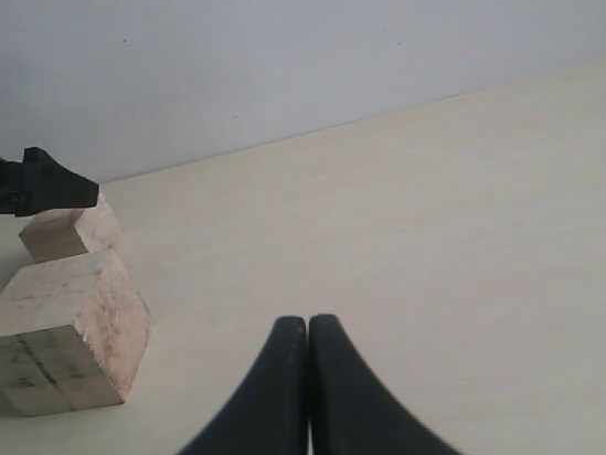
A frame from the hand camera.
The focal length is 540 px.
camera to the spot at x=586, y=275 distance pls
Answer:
The distance between the camera and the spot at x=586, y=275 comes out to 37.7 centimetres.
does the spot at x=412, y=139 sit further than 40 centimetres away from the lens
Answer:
Yes.
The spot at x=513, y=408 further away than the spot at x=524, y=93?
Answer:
No.
